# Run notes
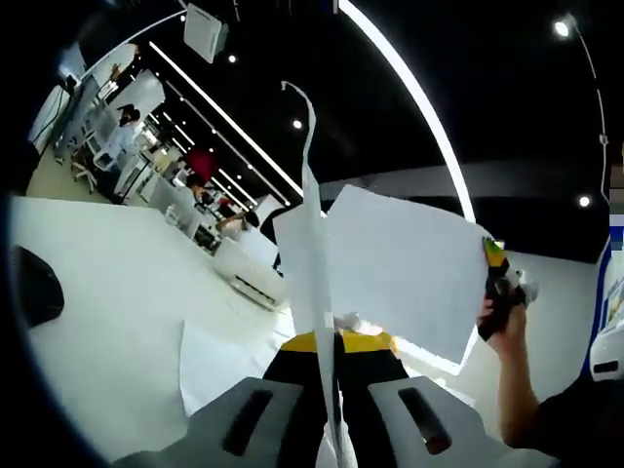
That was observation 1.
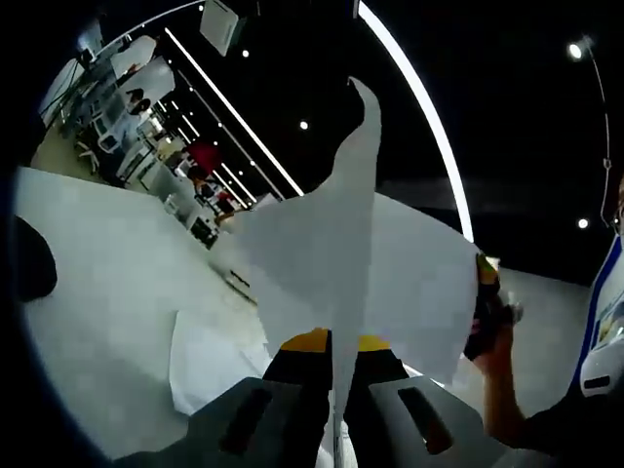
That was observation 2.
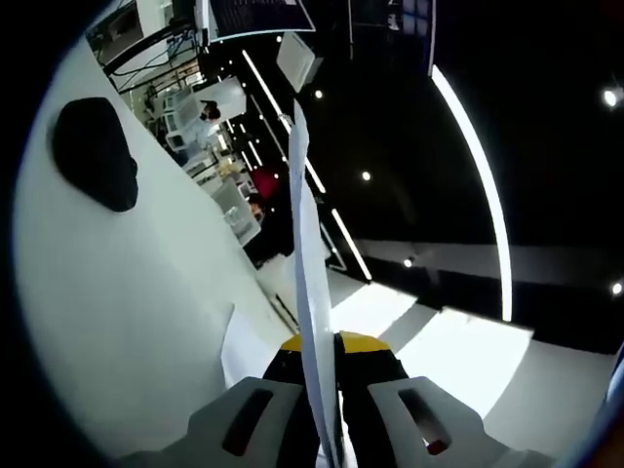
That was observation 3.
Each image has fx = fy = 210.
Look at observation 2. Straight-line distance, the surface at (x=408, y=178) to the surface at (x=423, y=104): 1.3 meters.
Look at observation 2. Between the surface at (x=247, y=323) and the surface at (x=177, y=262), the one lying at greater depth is the surface at (x=247, y=323).
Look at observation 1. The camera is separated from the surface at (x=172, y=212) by 0.8 meters.
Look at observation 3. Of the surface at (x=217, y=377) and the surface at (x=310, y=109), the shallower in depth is the surface at (x=217, y=377).
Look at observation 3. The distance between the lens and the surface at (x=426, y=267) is 3.2 meters.
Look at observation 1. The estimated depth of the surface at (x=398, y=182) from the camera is 2.9 meters.
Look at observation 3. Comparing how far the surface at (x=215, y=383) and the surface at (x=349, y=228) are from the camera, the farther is the surface at (x=349, y=228).
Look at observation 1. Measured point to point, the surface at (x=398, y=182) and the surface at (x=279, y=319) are 2.7 meters apart.
